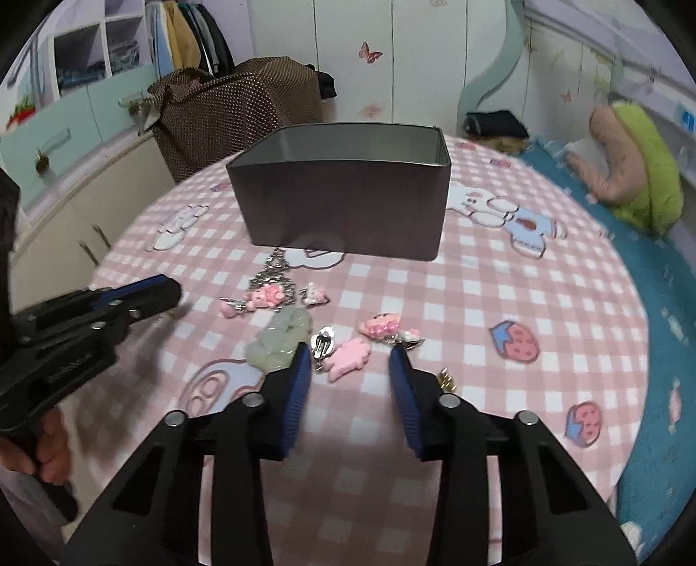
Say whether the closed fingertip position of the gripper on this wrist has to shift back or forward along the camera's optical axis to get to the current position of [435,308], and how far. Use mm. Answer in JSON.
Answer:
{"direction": "forward", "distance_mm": 18}

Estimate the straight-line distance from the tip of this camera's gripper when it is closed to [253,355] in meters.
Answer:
0.051

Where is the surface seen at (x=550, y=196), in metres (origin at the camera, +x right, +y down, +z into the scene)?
(0.235, -0.101, 0.235)

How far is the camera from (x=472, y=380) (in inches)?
4.54

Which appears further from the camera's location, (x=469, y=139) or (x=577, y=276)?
(x=469, y=139)

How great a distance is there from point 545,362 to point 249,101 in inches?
33.45

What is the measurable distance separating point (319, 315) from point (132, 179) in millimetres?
894

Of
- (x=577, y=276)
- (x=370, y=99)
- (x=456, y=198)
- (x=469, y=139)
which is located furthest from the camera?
(x=370, y=99)

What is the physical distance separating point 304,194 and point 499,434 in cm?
15.6

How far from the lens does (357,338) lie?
0.433 feet

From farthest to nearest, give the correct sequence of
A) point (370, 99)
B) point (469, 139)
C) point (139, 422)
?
point (370, 99)
point (469, 139)
point (139, 422)

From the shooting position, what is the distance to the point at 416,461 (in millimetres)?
92

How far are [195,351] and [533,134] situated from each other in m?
1.850

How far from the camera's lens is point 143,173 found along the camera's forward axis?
2.157 feet

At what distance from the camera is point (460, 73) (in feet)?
3.321

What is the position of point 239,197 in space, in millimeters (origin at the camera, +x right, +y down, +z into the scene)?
(-75, -60, 168)

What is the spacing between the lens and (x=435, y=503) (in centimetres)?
7.8

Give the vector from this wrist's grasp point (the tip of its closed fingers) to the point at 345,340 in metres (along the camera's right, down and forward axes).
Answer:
(-0.002, -0.007, 0.009)

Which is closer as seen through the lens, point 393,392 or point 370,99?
point 393,392

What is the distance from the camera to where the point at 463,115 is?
3.846 feet

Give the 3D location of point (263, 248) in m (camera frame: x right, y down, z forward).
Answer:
(-0.064, -0.026, 0.197)

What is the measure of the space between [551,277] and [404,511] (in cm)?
17.6

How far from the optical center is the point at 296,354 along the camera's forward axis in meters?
0.110

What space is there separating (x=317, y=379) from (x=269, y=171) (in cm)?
12.2

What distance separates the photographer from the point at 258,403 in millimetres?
75

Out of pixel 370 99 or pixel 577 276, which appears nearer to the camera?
pixel 577 276

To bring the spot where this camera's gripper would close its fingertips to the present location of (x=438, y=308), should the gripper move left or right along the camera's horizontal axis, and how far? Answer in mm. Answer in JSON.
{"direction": "right", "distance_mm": 51}
